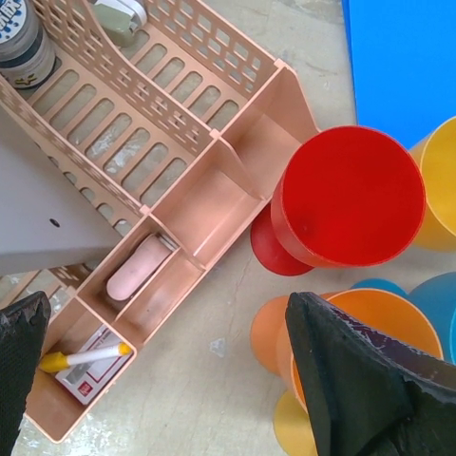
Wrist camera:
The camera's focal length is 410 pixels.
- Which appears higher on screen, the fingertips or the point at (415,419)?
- The fingertips.
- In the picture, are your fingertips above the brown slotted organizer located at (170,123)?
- No.
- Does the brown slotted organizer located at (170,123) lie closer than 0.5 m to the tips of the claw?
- Yes.
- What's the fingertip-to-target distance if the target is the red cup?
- Around 0.190 m.
